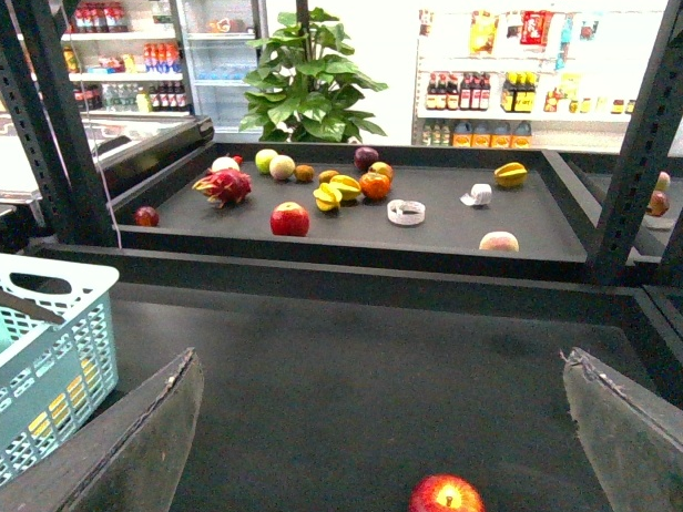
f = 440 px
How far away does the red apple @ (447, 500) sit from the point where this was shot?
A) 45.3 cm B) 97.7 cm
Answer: A
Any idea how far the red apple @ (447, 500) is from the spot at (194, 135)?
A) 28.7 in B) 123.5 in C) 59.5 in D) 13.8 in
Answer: C
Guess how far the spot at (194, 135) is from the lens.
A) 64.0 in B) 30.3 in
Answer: A
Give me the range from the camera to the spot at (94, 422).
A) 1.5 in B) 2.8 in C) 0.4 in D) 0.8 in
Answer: B
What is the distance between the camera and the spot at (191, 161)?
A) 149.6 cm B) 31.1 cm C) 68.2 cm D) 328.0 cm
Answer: A
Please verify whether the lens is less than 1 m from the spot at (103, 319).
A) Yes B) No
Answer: A
